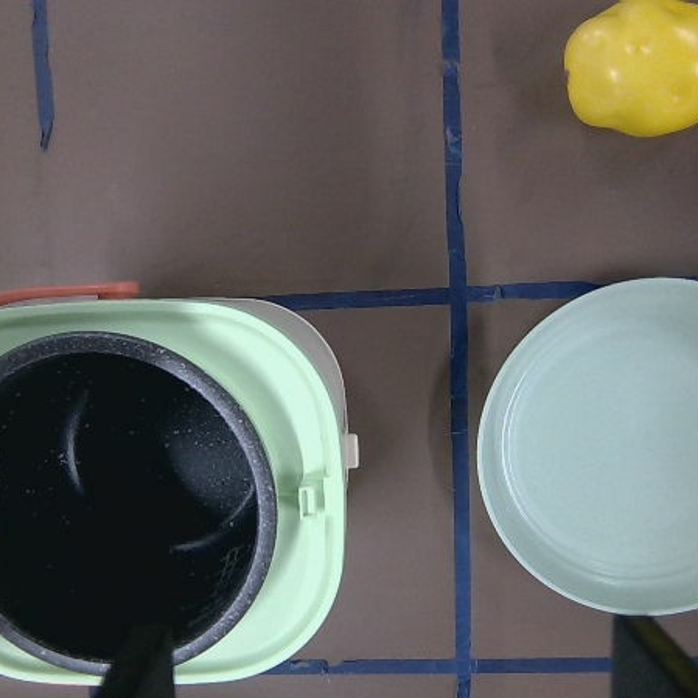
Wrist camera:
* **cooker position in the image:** column 129, row 498
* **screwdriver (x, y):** can't see any screwdriver
